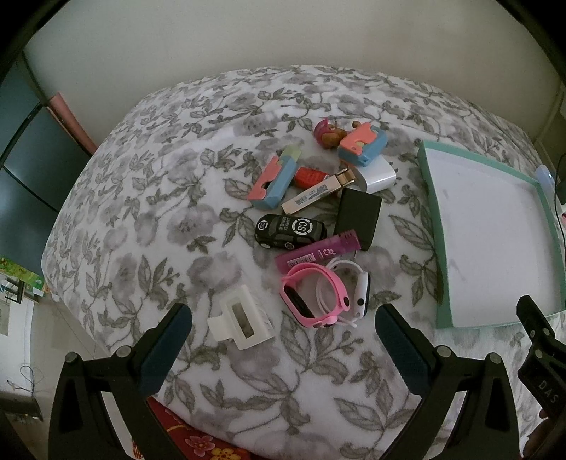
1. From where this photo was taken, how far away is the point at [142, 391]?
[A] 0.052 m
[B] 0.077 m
A
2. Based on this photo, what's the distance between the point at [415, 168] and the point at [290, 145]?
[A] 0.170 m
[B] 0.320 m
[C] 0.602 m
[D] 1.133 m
A
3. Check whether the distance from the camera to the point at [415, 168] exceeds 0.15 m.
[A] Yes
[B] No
A
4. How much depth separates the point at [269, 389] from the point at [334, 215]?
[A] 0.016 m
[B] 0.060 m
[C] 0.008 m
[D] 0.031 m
B
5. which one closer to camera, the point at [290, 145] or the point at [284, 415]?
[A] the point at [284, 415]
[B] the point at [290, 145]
A
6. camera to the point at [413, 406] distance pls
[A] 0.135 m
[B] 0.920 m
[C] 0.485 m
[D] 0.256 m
A
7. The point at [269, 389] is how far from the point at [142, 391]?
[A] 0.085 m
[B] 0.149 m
B
